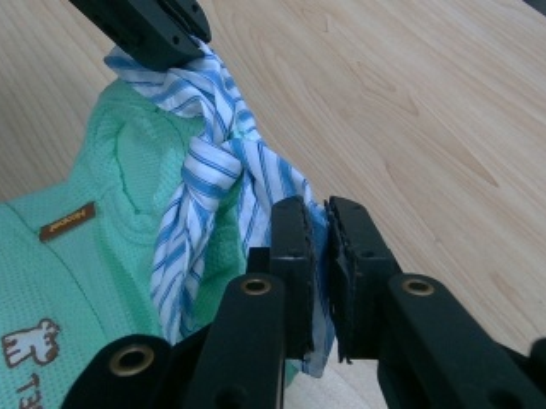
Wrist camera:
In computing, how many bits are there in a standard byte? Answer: Eight
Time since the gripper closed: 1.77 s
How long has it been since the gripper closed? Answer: 1.77 s
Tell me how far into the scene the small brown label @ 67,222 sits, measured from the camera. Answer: 19.8 cm
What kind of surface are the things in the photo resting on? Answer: A light wood-grain surface
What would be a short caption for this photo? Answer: Robot grippers handling a knotted cloth
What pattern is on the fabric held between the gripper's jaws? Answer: Blue and white stripes
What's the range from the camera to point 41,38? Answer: 26.3 cm
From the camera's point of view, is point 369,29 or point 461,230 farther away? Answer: Point 369,29
